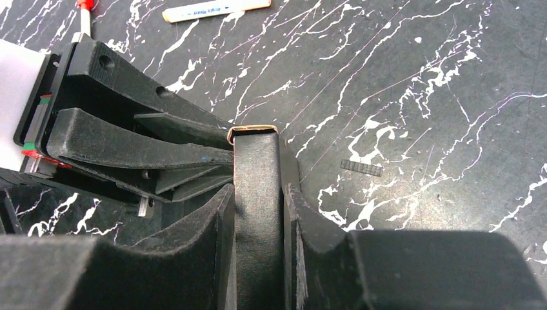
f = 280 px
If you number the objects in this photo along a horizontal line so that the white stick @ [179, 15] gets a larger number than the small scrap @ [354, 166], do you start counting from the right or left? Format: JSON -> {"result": "right"}
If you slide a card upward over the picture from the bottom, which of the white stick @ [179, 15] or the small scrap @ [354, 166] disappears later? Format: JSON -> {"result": "the white stick"}
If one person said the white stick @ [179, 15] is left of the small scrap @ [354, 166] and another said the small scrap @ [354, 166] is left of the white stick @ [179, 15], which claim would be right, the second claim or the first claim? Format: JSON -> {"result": "the first claim"}
